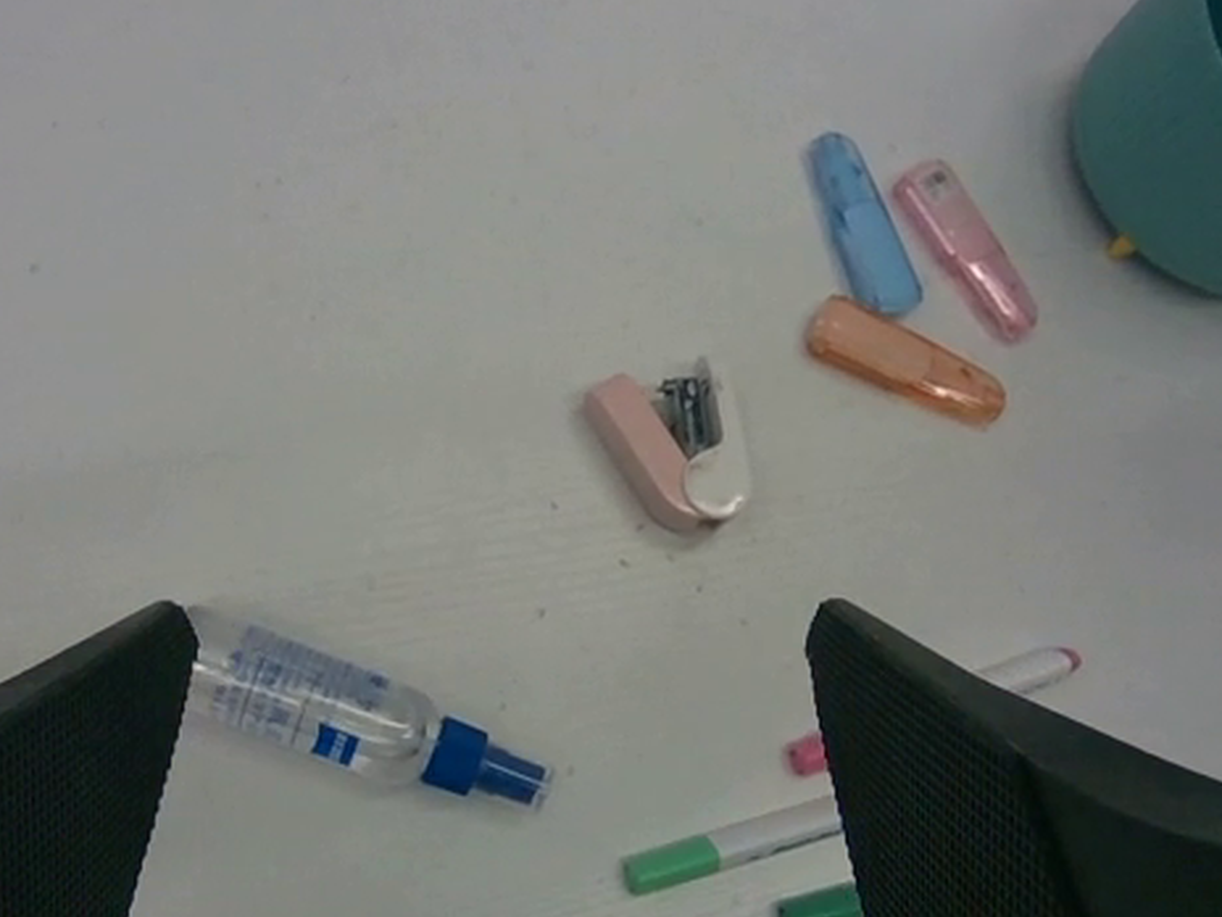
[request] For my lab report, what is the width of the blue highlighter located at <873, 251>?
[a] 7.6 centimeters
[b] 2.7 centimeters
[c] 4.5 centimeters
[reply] b
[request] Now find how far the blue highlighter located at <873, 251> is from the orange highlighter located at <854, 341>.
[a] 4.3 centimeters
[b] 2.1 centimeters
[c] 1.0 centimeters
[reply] a
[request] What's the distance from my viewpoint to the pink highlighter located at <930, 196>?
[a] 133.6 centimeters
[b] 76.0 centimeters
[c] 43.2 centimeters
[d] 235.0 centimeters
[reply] c
